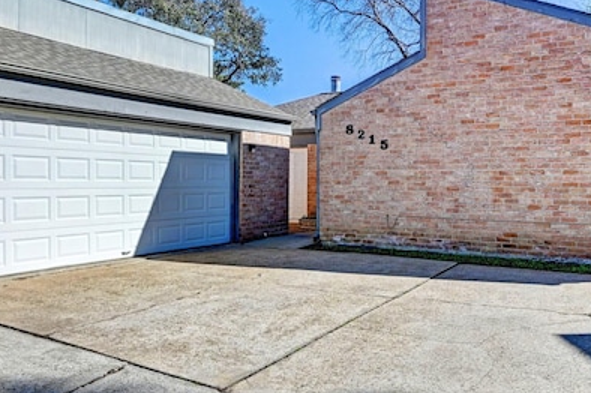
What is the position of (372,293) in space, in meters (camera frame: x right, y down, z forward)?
(0.91, 1.13, 6.06)

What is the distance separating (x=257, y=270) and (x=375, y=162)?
3.24 meters

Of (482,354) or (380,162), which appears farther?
(380,162)

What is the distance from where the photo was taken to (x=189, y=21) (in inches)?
1019

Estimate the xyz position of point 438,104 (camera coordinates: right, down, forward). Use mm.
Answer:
(2476, -1591, 8830)

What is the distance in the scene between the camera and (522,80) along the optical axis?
26.4 ft

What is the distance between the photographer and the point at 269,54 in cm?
2753

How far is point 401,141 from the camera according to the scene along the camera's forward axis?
9207 millimetres

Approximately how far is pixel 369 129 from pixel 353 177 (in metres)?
0.95

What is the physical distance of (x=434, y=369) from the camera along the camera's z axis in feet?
11.9

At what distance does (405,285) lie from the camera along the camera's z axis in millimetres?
6448

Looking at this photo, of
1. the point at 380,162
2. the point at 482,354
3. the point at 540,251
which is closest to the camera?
the point at 482,354

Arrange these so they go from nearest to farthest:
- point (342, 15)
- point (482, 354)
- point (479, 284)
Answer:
point (482, 354) → point (479, 284) → point (342, 15)

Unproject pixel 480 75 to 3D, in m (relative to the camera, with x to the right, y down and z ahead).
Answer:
(3.06, -1.99, 8.41)

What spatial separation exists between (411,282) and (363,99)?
418 centimetres

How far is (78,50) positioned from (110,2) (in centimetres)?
1759

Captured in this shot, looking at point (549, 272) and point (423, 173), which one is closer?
point (549, 272)

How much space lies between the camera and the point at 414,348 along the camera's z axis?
160 inches

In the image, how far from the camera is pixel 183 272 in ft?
24.8

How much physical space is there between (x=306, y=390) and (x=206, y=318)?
1.98 meters

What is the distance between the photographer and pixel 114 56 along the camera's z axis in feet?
36.7

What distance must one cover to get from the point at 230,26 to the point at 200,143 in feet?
59.2

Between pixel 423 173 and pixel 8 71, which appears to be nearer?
pixel 8 71
